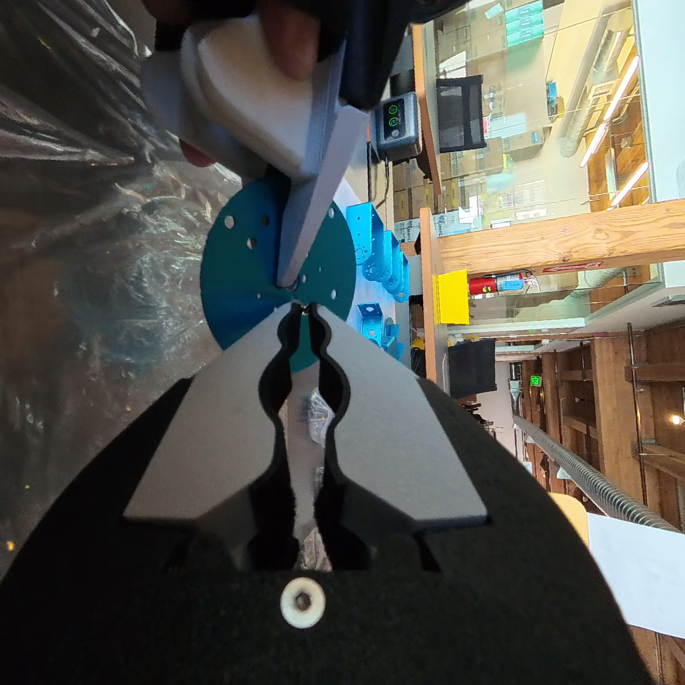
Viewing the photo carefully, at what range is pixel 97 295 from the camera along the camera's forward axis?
11.8cm

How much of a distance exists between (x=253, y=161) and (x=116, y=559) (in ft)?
0.43

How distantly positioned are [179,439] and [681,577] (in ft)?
4.43

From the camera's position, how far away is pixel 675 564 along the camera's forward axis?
97.9 centimetres

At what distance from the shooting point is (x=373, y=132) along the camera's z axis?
540 millimetres

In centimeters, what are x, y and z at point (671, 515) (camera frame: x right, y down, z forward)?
(429.4, 228.6, 531.7)

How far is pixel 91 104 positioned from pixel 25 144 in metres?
0.03

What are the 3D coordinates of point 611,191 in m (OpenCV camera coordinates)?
(2.536, -1.441, 3.829)

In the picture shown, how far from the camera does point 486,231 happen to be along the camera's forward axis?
2.52 m

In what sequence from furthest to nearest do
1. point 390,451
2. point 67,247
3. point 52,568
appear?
point 67,247 > point 390,451 > point 52,568

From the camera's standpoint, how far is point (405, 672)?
1.73 inches

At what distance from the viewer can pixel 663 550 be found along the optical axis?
0.99 meters

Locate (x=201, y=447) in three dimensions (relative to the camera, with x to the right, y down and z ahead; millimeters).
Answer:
(-30, 22, 74)

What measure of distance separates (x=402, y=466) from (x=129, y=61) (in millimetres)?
173

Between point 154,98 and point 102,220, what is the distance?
4.3 centimetres

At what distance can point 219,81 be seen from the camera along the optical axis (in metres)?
0.10

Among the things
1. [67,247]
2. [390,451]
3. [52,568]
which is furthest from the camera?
[67,247]

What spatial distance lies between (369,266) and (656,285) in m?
4.27

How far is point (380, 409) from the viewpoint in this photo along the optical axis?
0.287 feet

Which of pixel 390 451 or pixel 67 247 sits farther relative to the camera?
pixel 67 247

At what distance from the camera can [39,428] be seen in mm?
98
